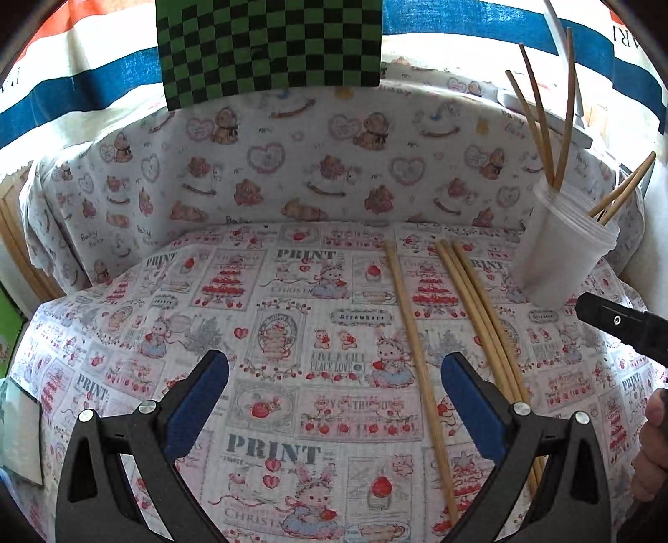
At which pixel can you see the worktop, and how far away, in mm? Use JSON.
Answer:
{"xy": [292, 334], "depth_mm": 174}

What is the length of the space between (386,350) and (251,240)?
168 mm

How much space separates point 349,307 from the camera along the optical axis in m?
0.191

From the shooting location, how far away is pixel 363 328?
17.8 cm

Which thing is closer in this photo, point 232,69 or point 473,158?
point 232,69

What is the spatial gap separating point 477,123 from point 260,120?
19.8cm

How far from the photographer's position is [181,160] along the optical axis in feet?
0.658

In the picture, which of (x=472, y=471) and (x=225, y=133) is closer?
(x=472, y=471)

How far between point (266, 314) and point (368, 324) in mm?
75

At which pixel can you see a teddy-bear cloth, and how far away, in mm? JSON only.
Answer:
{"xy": [292, 167], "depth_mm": 221}

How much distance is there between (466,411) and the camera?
0.258 feet

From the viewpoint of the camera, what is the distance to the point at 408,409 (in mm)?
135

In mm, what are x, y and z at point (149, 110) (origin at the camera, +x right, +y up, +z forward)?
(-195, 180, 175)

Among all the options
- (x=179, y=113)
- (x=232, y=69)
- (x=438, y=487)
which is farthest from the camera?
(x=179, y=113)

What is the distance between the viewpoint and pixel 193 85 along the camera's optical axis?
137 mm

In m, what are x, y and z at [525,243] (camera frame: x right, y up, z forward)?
(0.182, 0.033, 0.189)

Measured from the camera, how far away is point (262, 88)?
0.489 feet

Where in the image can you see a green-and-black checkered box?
(267, 42)

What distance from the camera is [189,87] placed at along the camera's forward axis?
0.449ft
